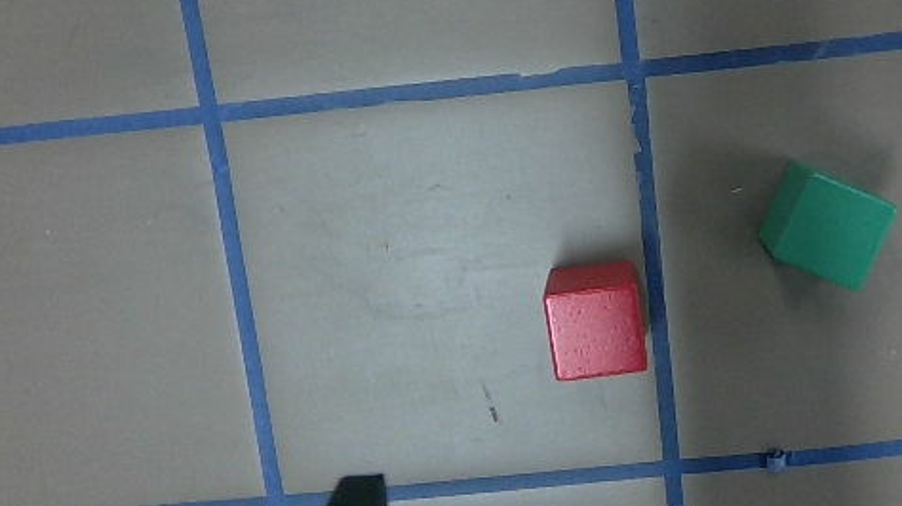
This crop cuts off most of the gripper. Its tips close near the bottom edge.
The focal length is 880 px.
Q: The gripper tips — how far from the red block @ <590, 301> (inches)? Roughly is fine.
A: About 12 in from the red block @ <590, 301>.
